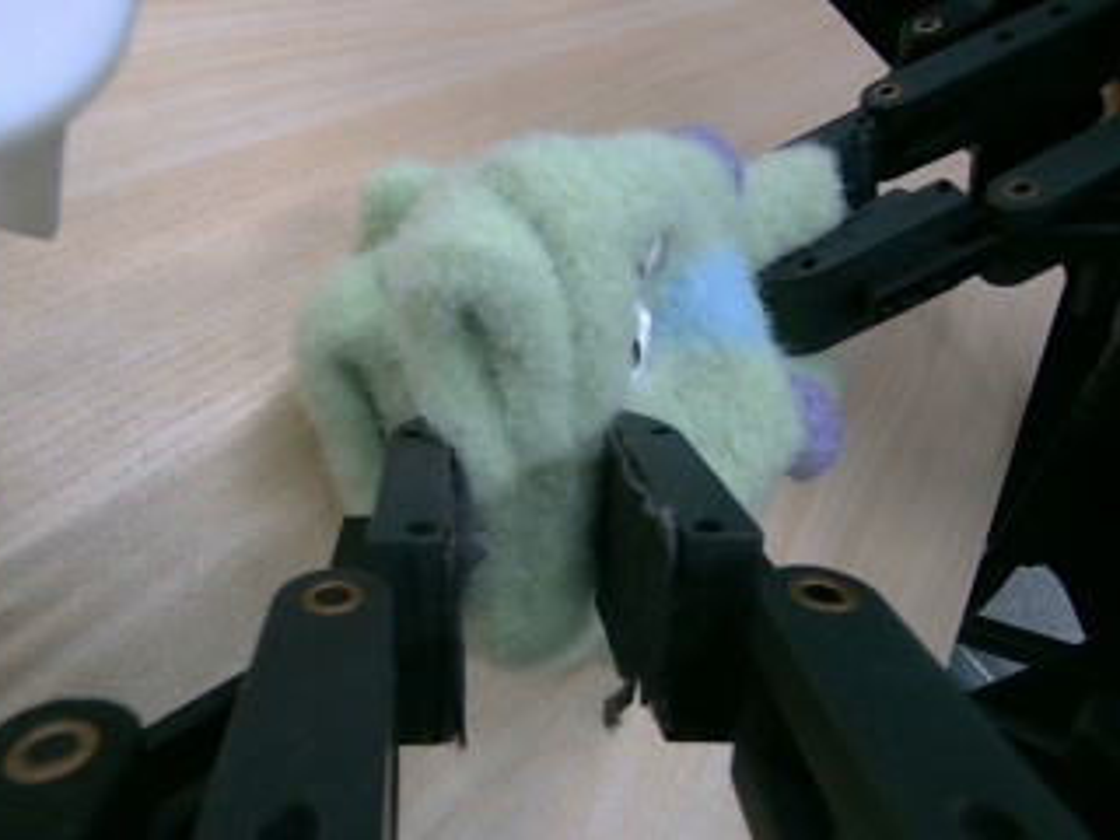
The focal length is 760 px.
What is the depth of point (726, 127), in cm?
25.5
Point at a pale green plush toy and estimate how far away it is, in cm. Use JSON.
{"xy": [537, 306], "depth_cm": 8.7}
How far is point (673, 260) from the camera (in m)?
0.117
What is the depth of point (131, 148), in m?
0.140
